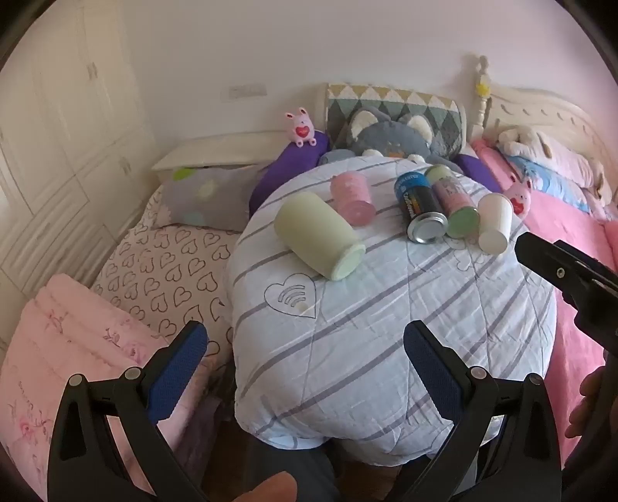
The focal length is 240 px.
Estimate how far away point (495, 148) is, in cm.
87.3
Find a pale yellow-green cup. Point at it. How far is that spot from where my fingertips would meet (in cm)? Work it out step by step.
Where the fingertips would meet: at (304, 316), depth ~ 13.1 cm
Pale yellow-green cup: at (309, 227), depth ~ 27.6 cm
Forward = object depth - fingertip depth = 27.6 - 13.1 = 14.5 cm
Right of the fingertips ~ 0.7 cm
Down from the fingertips ~ -6.6 cm
Total distance = sqrt(forward**2 + right**2 + down**2) = sqrt(14.5**2 + 0.7**2 + (-6.6)**2) = 15.9 cm
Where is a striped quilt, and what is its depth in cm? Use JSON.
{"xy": [323, 365], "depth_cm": 22.6}
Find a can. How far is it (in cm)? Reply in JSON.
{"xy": [421, 209], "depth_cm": 29.8}
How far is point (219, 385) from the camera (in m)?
0.626
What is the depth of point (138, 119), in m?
1.277
